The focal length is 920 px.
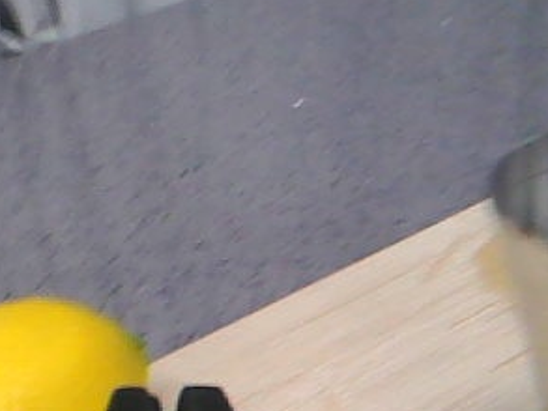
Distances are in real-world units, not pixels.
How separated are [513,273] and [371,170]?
26.2 centimetres

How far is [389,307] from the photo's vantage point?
1.122 feet

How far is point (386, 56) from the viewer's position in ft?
1.828

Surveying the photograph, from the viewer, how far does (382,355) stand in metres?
0.322

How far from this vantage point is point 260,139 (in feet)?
1.611

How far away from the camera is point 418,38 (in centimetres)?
57.5

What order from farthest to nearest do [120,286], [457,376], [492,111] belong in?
[492,111] → [120,286] → [457,376]

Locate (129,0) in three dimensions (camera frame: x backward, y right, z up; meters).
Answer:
(-0.657, -0.104, 0.148)

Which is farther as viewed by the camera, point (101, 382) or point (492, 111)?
point (492, 111)

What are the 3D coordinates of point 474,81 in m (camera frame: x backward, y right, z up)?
(-0.522, 0.109, 0.068)

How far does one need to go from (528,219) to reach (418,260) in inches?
6.51

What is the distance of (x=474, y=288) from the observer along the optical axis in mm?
347

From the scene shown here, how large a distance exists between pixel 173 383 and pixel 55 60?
13.53 inches

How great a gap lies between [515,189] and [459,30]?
0.398 m

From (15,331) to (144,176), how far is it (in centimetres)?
22.6

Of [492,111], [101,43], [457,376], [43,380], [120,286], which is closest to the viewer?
[43,380]

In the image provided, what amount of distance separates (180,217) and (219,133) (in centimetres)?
8.0

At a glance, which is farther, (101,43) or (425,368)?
(101,43)

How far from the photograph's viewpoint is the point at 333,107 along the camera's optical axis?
511 millimetres

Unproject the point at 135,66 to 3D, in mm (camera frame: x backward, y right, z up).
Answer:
(-581, -88, 89)

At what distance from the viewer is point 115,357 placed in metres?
0.261

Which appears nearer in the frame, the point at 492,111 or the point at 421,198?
the point at 421,198

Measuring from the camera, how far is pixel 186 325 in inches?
14.55
